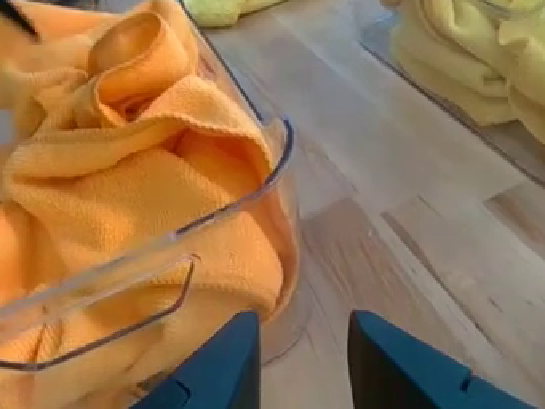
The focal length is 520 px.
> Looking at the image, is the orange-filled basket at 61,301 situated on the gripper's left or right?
Left.
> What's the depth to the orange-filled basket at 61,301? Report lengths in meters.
0.151 m.
